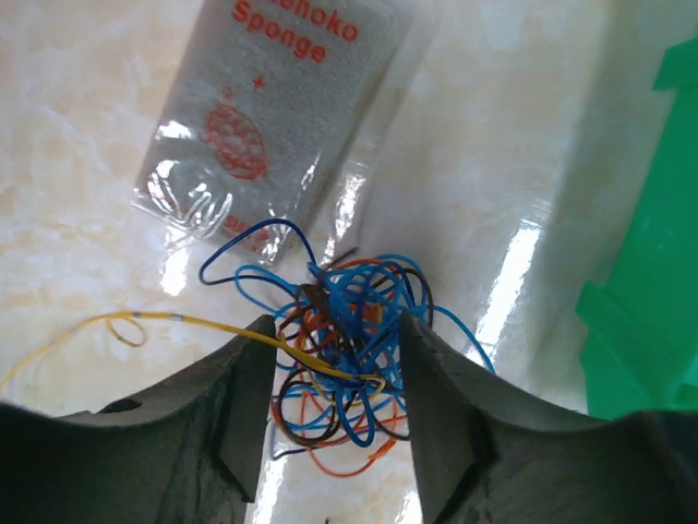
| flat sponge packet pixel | [278, 103] |
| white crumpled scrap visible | No. |
